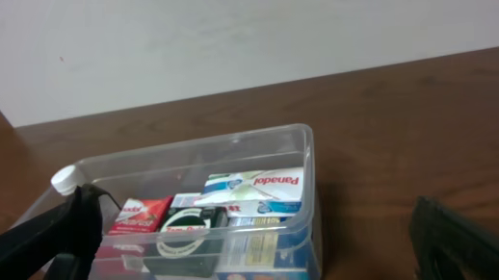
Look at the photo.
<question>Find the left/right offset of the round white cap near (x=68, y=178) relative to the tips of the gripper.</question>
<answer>Left: 21.3 centimetres</answer>
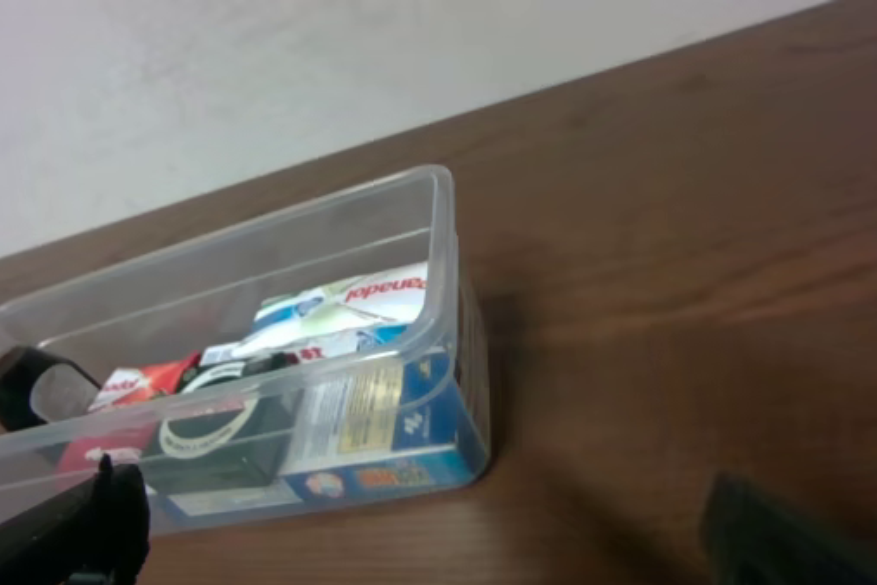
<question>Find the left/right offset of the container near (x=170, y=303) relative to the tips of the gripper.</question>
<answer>Left: 16.3 centimetres</answer>
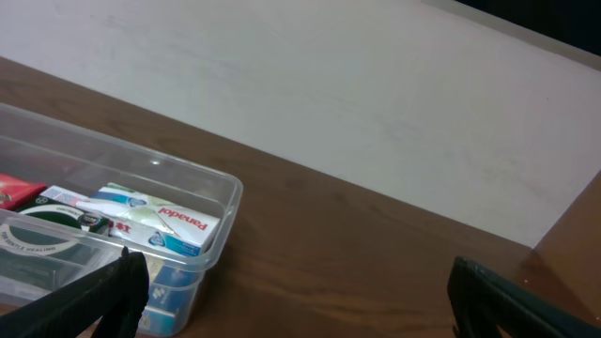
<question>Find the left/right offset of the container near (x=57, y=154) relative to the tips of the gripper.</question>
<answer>Left: 25.2 centimetres</answer>
